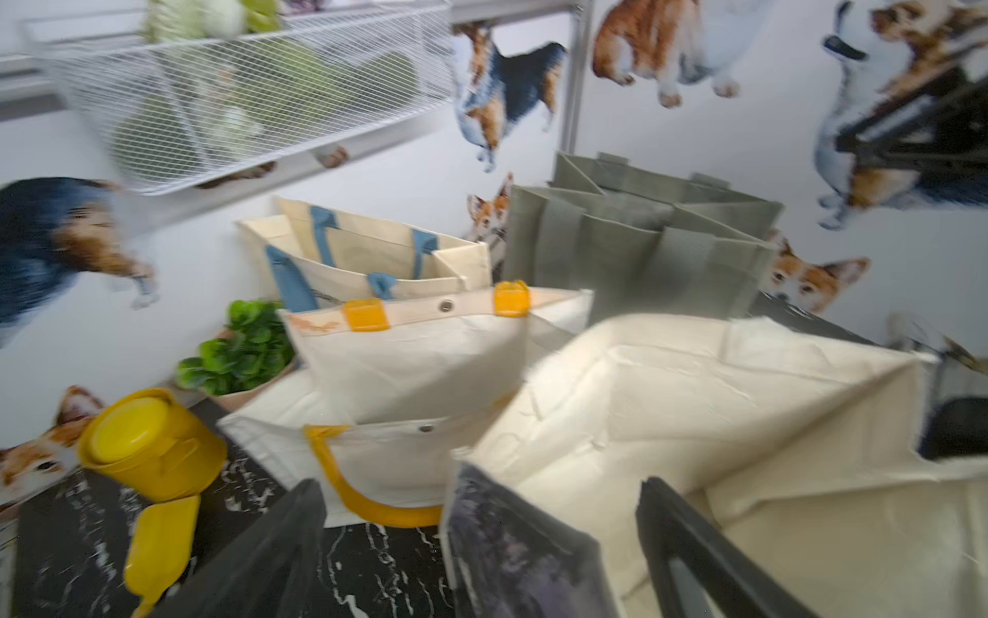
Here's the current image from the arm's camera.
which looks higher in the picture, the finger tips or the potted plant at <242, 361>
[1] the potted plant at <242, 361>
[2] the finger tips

1

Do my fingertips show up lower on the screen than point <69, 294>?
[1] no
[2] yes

2

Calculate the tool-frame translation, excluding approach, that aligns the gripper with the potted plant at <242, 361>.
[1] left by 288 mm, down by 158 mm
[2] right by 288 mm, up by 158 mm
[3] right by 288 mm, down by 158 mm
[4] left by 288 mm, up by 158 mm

1

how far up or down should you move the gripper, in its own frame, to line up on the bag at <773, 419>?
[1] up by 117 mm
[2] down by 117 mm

2

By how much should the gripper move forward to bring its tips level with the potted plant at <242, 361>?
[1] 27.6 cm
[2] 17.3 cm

1

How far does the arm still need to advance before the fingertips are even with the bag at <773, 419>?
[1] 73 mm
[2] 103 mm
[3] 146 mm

3

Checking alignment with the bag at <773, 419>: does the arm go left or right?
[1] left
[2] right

2

